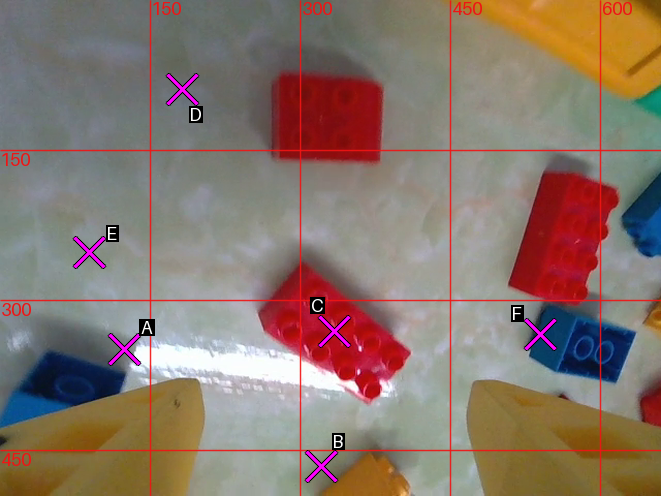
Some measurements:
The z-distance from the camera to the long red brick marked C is 0.172 meters.
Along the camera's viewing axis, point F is 0.225 meters out.
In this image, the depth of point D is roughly 0.155 meters.
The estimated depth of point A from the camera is 0.168 meters.
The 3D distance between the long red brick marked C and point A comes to 0.088 meters.
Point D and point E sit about 0.073 meters from each other.
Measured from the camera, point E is 0.157 meters away.
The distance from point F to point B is 0.139 meters.
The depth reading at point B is 0.207 meters.
